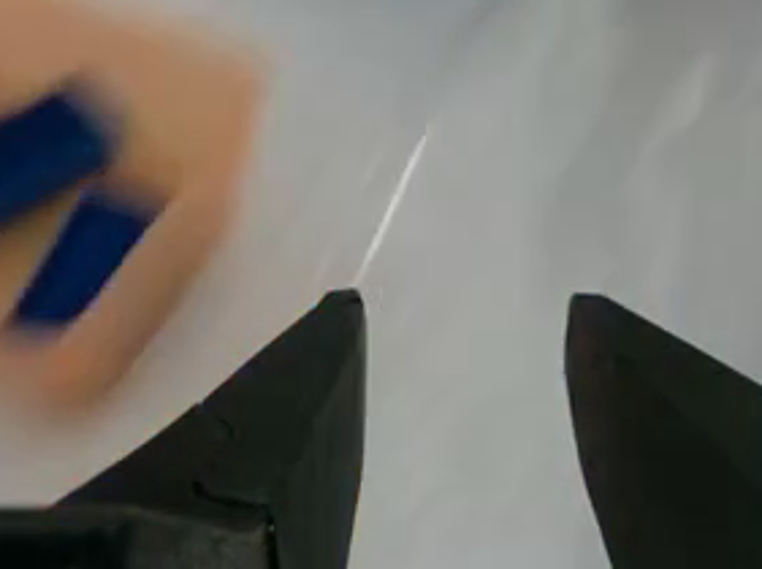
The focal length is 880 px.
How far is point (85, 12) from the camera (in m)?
0.327
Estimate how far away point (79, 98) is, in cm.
33.2
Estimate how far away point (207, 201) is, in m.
0.302
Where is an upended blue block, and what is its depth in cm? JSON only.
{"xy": [101, 231], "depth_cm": 30.5}
